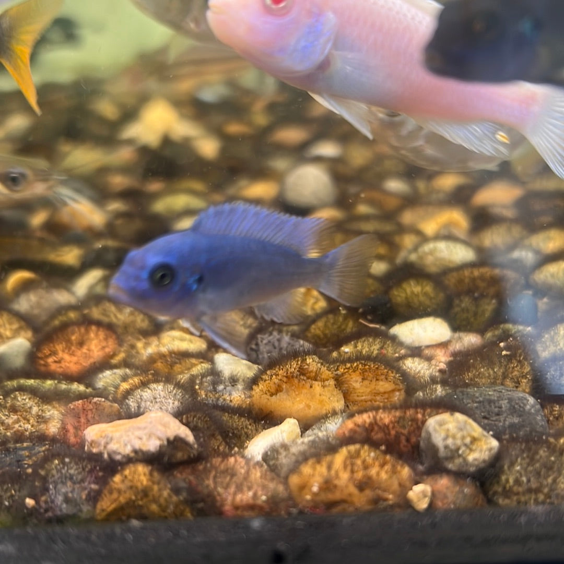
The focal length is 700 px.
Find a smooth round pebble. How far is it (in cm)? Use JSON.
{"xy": [457, 444], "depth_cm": 16.2}
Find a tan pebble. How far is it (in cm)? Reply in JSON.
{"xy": [141, 439], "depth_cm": 16.0}
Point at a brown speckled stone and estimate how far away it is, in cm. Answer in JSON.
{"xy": [351, 480], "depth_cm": 15.4}
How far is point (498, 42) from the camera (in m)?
0.18
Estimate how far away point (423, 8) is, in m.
0.17
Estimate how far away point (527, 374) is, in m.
0.21
